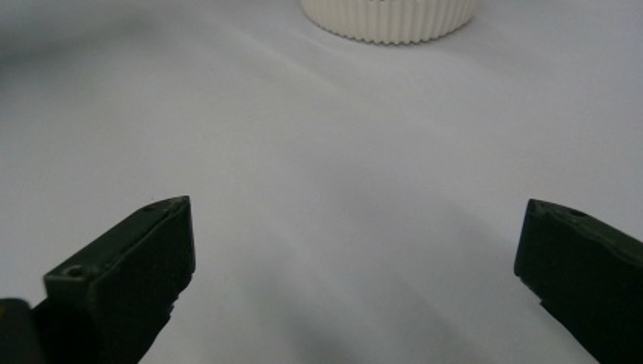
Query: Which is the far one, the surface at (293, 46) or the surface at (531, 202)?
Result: surface at (293, 46)
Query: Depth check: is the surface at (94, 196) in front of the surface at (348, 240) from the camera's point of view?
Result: No
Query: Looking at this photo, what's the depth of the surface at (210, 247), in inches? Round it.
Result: 6
